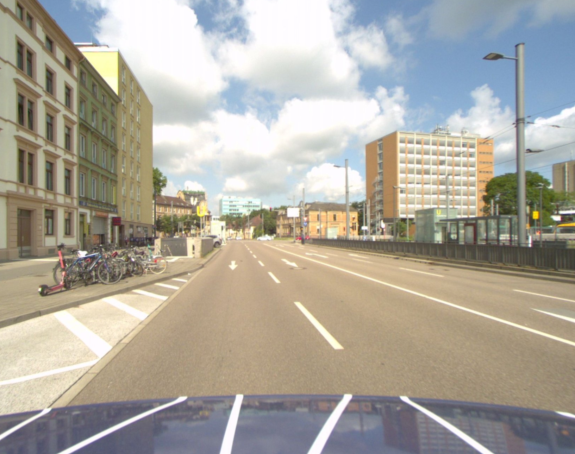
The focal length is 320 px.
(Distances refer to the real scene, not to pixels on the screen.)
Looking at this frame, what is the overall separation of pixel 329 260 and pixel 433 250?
574 cm

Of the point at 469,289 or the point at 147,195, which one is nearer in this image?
the point at 469,289

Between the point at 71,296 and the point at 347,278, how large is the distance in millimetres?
8441

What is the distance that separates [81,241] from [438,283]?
2786 cm

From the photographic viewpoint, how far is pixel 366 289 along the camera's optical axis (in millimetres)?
9381

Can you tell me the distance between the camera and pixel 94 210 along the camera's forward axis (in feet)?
91.2

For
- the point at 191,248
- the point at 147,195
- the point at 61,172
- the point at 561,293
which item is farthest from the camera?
the point at 147,195

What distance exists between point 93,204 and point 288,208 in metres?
33.7

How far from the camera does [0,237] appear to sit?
15.9m

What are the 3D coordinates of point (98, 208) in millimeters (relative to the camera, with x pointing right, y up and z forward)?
(-18278, 1821, 28453)

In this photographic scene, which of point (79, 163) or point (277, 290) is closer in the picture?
point (277, 290)

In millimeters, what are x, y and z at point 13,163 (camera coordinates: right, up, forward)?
(-16311, 3810, 16867)

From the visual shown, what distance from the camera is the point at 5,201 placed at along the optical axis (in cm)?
1638

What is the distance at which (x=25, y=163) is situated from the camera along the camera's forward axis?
1804 cm

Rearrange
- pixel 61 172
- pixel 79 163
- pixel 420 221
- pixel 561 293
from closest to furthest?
pixel 561 293
pixel 61 172
pixel 79 163
pixel 420 221

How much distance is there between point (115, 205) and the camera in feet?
108

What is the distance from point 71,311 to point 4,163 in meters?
16.7

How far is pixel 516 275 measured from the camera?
13.2 m

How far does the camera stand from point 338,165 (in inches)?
1319

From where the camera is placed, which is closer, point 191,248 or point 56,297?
point 56,297

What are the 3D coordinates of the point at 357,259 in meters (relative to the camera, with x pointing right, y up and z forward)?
(4.06, -2.03, 20.35)

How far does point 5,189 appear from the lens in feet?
53.7

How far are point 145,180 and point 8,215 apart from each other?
28.9 m
